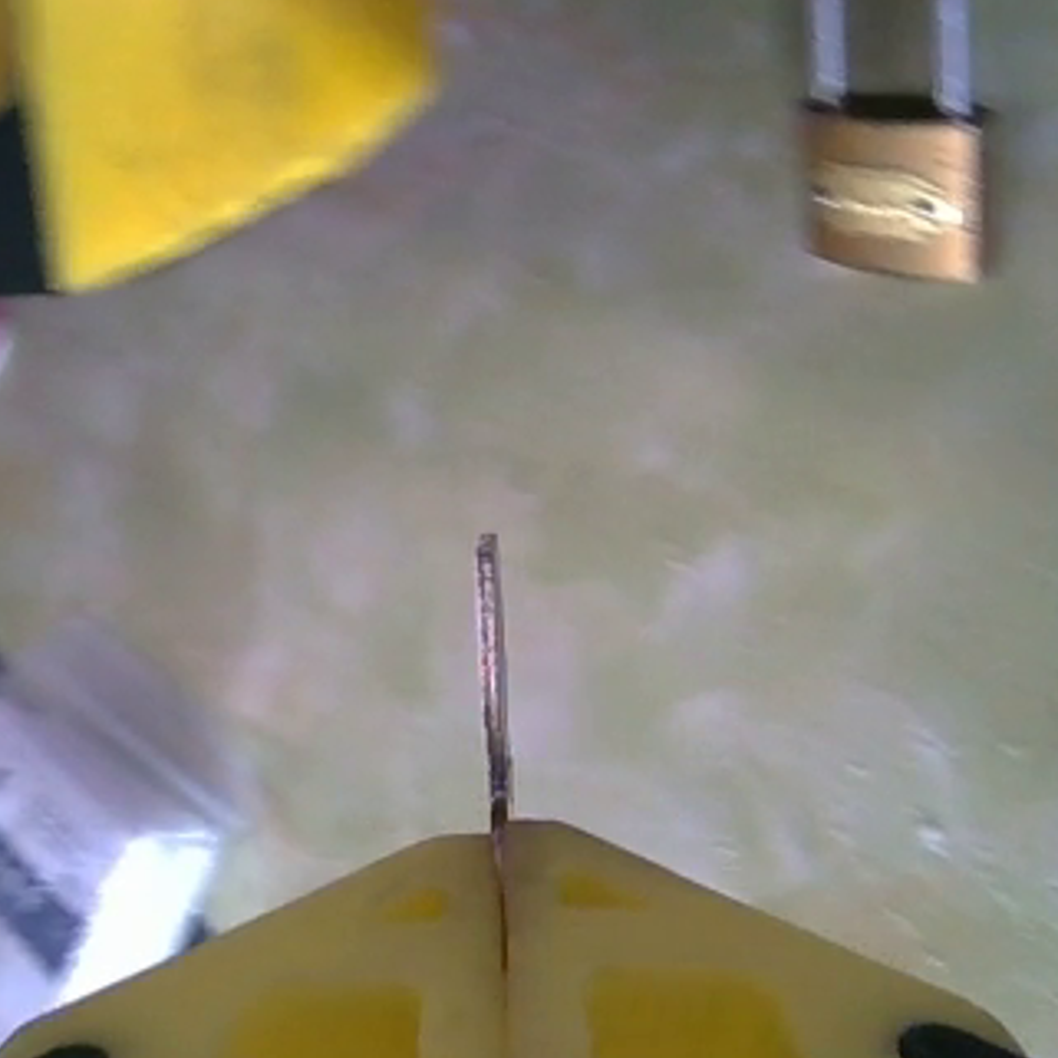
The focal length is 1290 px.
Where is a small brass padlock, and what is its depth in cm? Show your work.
Pixel: (888, 159)
Endpoints: (809, 26), (967, 26)
Size in the image = 967 - 809 = 158 px
Real size ≈ 2.4 cm
Depth = focal length × real size / size in the image = 1290 × 2.4 / 158 = 19.6 cm
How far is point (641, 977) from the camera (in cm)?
7.1
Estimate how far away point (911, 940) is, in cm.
17.8
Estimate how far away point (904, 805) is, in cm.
18.4
